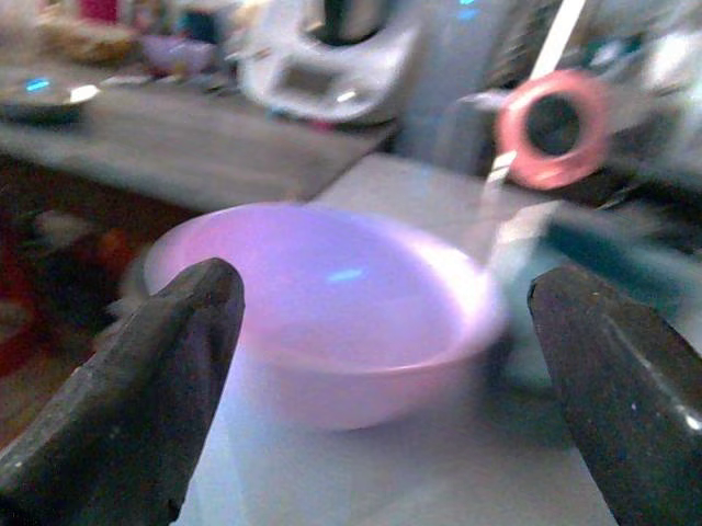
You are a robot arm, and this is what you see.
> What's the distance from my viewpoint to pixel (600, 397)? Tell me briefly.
From the viewpoint of this photo, pixel (600, 397) is 0.073 meters away.
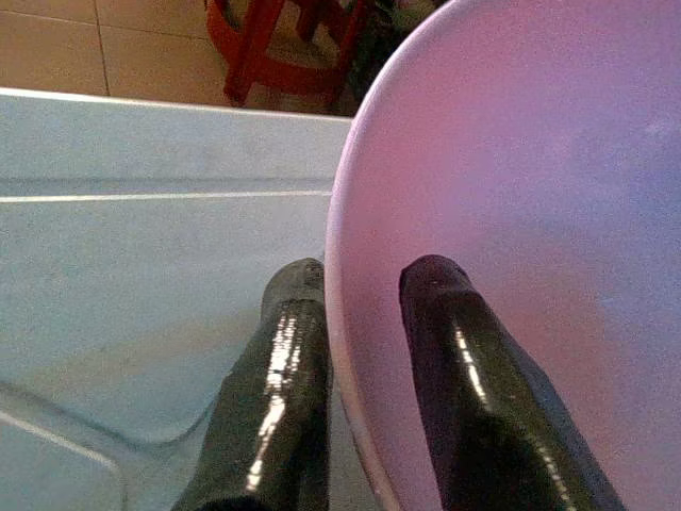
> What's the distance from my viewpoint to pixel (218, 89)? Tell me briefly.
From the viewpoint of this photo, pixel (218, 89) is 1.014 meters away.
